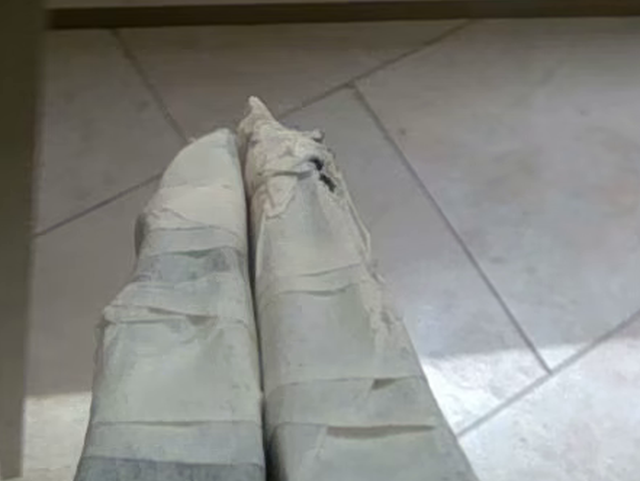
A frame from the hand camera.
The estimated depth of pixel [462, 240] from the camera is 94.6 centimeters.
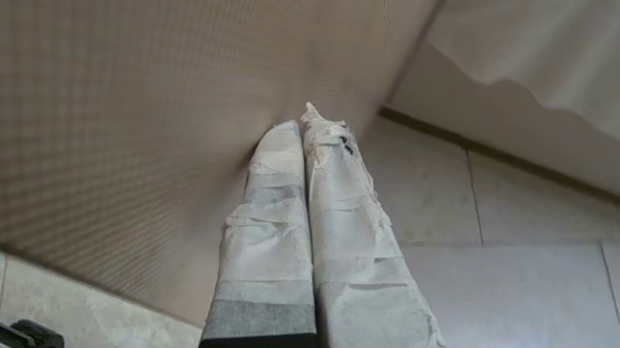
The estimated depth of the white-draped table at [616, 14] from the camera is 52.1 centimeters.
